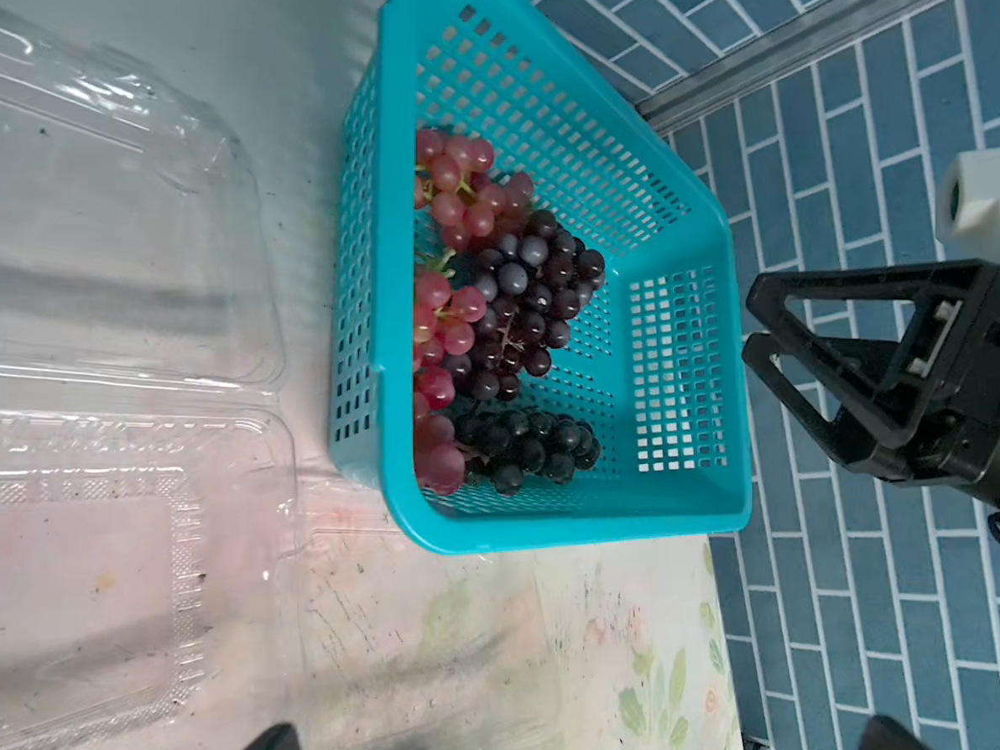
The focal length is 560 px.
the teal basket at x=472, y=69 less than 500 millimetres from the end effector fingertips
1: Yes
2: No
1
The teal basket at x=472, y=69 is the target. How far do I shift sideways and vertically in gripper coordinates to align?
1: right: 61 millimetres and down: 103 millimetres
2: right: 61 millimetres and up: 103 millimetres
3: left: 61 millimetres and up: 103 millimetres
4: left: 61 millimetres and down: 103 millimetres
3
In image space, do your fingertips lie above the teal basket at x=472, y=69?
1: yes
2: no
2
